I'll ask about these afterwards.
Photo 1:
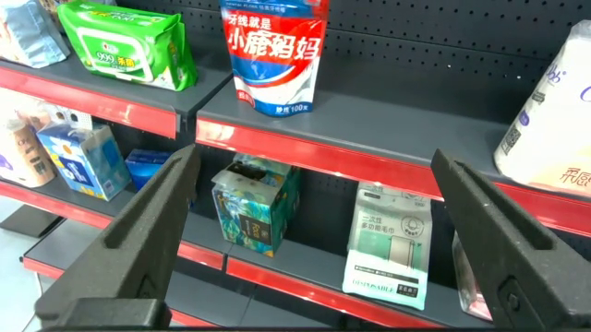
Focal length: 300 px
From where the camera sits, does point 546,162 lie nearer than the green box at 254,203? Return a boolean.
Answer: True
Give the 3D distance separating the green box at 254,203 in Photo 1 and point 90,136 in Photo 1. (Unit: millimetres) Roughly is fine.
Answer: ~409 mm
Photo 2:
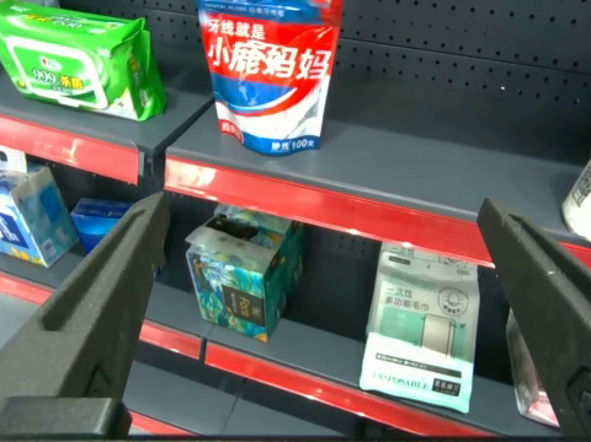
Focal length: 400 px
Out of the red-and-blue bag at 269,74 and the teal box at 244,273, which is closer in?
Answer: The red-and-blue bag
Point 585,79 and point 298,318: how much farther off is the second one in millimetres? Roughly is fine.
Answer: ~204 mm
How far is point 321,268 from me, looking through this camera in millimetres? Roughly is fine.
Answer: ~810 mm
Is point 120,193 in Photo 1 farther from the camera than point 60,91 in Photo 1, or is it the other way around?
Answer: Point 120,193 in Photo 1
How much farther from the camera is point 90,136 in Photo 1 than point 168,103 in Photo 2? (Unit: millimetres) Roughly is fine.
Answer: 165 mm
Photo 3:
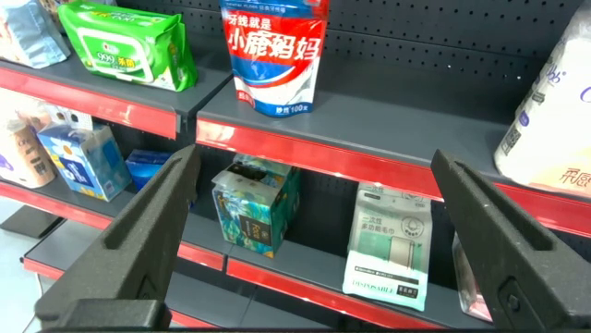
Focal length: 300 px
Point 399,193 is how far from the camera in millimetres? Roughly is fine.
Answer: ~729 mm
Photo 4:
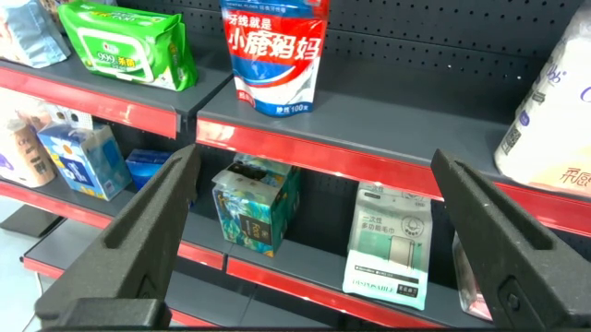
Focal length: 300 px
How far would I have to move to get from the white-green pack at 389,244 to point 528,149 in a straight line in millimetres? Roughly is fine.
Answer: ~362 mm
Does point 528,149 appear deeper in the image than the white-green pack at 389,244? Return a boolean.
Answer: False
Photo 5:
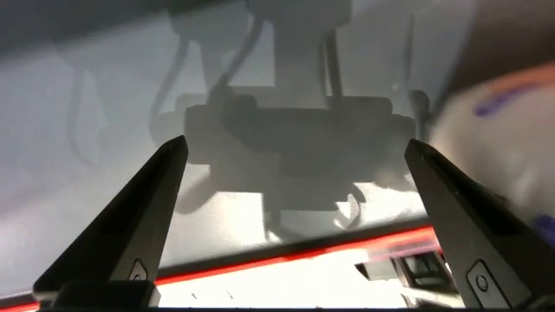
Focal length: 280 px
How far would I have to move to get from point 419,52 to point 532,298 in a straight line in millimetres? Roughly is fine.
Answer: ~112 mm
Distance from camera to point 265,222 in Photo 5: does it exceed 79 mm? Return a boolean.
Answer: True
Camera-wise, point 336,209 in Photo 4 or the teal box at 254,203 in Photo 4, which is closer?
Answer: The teal box at 254,203 in Photo 4
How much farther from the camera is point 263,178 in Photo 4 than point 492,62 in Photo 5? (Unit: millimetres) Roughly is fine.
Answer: 480 mm
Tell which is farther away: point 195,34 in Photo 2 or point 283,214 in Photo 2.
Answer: Point 195,34 in Photo 2
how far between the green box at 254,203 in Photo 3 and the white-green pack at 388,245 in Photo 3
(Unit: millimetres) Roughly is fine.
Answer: ~301 mm
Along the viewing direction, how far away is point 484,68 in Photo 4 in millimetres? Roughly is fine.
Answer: ~537 mm
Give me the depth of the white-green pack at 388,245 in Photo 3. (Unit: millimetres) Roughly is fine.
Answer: ~650 mm
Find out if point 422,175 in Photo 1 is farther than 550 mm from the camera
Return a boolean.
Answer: False
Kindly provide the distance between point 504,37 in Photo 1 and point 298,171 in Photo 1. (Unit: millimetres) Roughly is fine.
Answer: ~463 mm
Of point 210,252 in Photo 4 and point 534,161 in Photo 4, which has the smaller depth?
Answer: Point 534,161 in Photo 4
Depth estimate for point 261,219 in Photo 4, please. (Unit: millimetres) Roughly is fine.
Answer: ~601 mm
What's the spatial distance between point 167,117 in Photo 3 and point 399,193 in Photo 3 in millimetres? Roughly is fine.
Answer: ~541 mm
